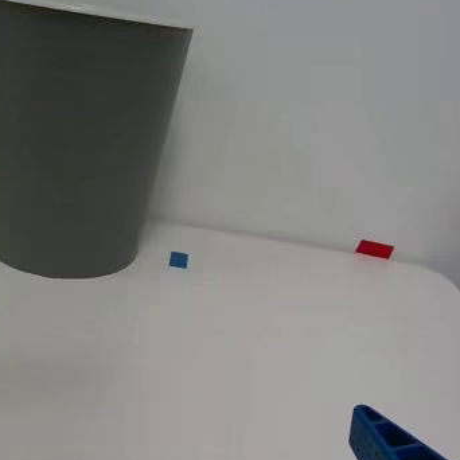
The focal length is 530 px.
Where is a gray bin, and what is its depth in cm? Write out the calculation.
Position in the image: (73, 136)
Edge pixels: (38, 273), (78, 14)
Size in the image = sqrt((78 - 38)**2 + (273 - 14)**2) = 262 px
True size ~ 22.5 cm
Depth = focal length * true size / size in the image = 530 * 22.5 / 262 = 45.5 cm
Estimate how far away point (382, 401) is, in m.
0.398
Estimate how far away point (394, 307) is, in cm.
54.9
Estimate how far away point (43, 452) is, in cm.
30.3
